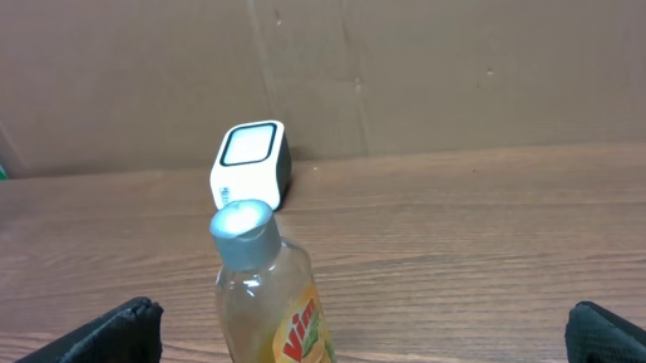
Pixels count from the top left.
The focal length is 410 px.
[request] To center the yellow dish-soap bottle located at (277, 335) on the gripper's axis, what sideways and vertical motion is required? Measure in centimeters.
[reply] 5.1 left, 9.7 down
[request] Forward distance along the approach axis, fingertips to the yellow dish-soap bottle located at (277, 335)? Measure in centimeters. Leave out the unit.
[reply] 8.8
